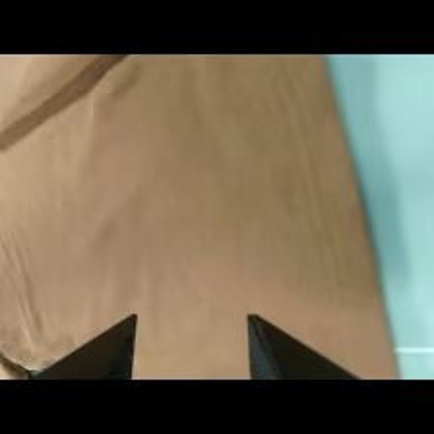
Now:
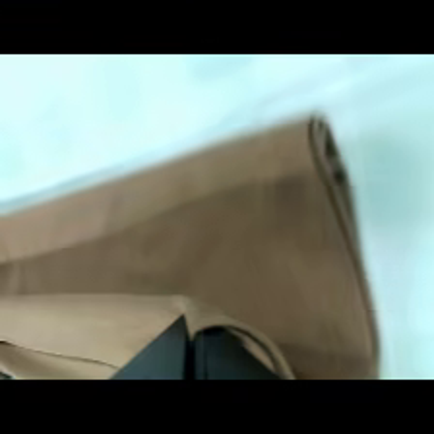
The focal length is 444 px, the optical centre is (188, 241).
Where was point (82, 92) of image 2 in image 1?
out of view
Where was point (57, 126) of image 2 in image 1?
out of view
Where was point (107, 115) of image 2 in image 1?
out of view
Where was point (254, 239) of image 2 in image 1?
out of view
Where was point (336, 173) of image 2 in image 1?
out of view
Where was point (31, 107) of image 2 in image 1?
out of view
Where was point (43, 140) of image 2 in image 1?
out of view
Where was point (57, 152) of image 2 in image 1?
out of view
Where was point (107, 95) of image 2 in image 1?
out of view
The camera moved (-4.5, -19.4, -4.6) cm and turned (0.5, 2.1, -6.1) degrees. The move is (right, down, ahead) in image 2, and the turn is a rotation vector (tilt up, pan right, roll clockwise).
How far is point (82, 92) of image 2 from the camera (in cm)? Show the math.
Same point in image 1: out of view, so can't triangulate
Depth by eye ~ 28.6 cm
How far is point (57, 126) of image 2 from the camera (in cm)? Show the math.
Same point in image 1: out of view, so can't triangulate
Depth by eye ~ 31.6 cm
